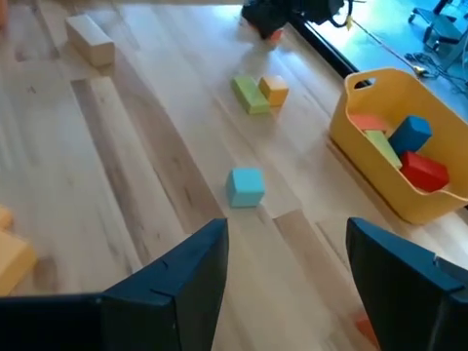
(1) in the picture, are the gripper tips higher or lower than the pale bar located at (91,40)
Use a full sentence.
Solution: The gripper tips are lower in the picture.
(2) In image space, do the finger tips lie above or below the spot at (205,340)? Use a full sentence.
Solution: The finger tips appear above the spot at (205,340) in the photo.
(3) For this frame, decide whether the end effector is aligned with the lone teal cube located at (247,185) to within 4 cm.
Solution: No
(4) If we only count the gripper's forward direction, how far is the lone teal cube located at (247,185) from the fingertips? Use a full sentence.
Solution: The forward distance from the fingertips along the gripper's axis to the lone teal cube located at (247,185) is 187 mm.
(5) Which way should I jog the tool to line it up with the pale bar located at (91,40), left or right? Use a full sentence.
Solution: Relative to my fingers, the pale bar located at (91,40) is on my left.
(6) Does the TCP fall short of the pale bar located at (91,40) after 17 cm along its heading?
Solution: Yes
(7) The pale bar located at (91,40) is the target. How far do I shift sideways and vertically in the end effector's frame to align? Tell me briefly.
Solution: You'd move 209 mm left and 75 mm up.
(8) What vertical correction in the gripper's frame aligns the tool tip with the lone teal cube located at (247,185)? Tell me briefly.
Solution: Go 60 mm down.
